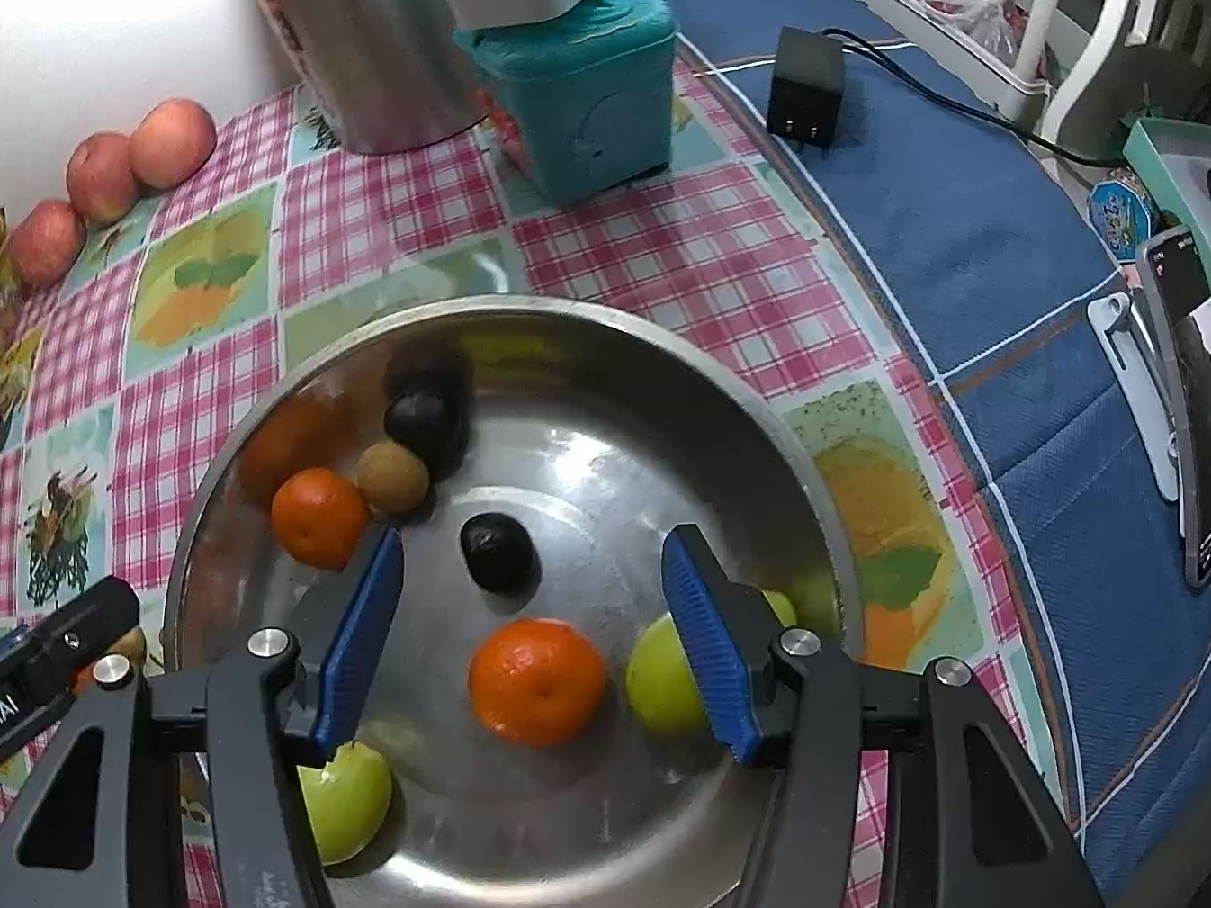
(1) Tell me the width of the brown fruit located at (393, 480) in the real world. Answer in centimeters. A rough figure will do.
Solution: Side to side, the width of the brown fruit located at (393, 480) is about 3 centimeters.
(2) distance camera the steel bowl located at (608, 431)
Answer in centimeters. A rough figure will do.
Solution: The steel bowl located at (608, 431) appears at a camera distance of 19 centimeters.
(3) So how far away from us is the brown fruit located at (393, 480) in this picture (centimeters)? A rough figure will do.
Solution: In camera coordinates, the brown fruit located at (393, 480) has a depth of 19 centimeters.
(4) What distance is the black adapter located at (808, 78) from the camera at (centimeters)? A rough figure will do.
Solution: The camera is separated from the black adapter located at (808, 78) by 21 centimeters.
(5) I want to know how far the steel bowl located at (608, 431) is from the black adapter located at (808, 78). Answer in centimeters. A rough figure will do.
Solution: The straight-line distance between the steel bowl located at (608, 431) and the black adapter located at (808, 78) is 20 centimeters.
